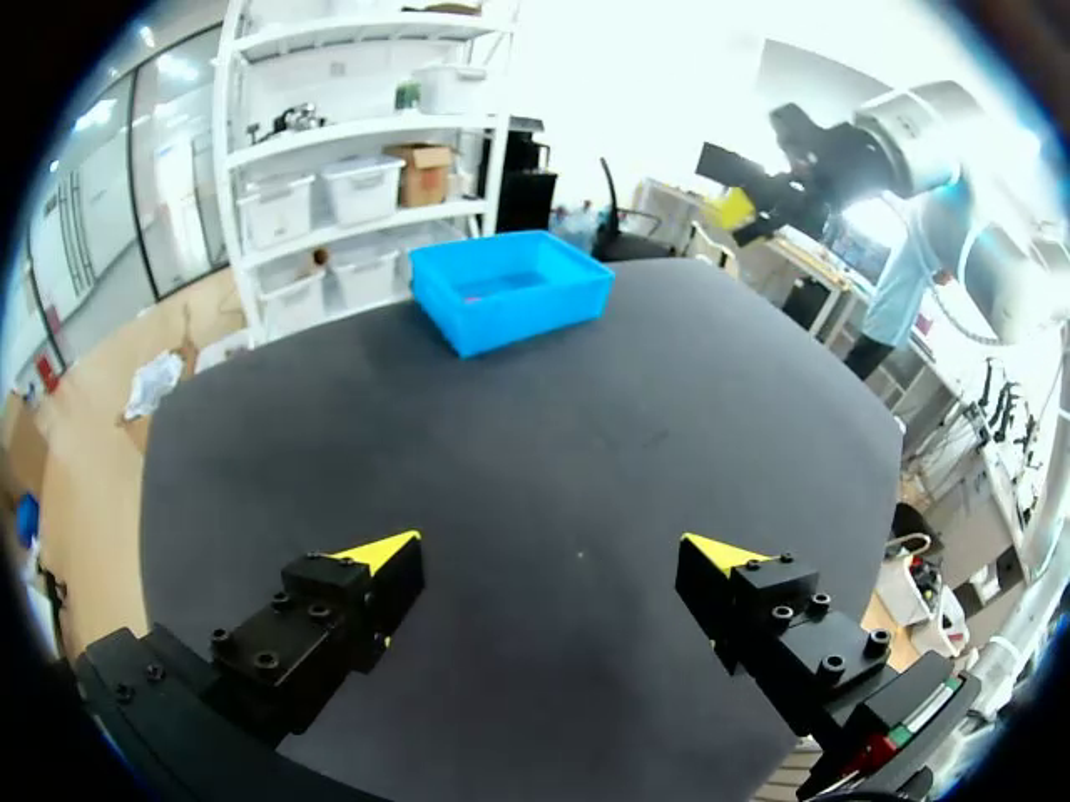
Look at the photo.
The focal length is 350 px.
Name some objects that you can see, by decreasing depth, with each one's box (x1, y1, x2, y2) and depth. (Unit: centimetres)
white desk: [764, 231, 854, 348]; 170.3 cm
black office chair: [592, 159, 677, 262]; 150.9 cm
white plastic storage box: [331, 251, 400, 309]; 129.7 cm
white plastic storage box: [259, 271, 326, 338]; 115.4 cm
brown cardboard box: [386, 144, 453, 207]; 107.3 cm
white metal shelf: [241, 199, 488, 269]; 101.3 cm
white plastic storage box: [321, 155, 405, 226]; 96.2 cm
blue plastic bin: [410, 231, 614, 358]; 48.6 cm

